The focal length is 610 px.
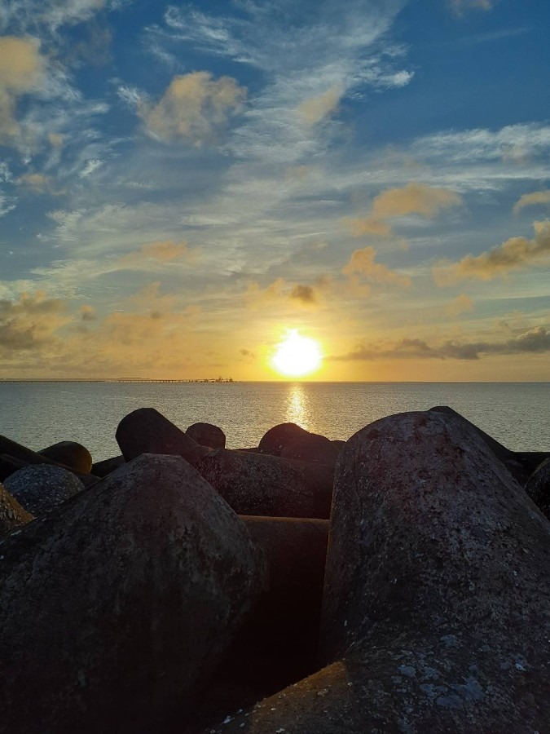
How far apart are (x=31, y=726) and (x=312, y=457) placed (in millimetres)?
7329

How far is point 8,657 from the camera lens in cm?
316

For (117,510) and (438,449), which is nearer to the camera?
(117,510)

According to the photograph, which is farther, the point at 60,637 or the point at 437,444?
the point at 437,444

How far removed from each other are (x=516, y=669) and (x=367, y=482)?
1.51 meters

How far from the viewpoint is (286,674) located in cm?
427

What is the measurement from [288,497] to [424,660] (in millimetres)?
3706

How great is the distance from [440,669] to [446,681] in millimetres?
95

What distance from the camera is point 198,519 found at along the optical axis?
11.9 feet

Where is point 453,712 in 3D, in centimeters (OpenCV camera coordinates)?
(82, 159, 281)

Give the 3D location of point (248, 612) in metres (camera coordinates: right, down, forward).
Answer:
(-0.17, 1.58, 3.93)

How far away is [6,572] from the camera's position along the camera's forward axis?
3357 mm

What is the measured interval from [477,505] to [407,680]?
138 cm

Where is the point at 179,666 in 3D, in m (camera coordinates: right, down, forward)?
(-0.55, 1.74, 3.53)

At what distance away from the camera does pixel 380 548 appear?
3965 mm

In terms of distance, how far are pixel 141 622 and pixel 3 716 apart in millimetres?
795

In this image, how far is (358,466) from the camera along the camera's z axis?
177 inches

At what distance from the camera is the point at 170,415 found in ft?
247

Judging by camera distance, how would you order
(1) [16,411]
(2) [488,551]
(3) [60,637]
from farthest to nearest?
(1) [16,411]
(2) [488,551]
(3) [60,637]

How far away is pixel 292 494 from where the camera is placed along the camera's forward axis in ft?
22.4

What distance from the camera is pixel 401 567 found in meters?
3.82

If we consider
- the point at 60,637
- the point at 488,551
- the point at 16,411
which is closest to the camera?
the point at 60,637

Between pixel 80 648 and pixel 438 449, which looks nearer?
pixel 80 648
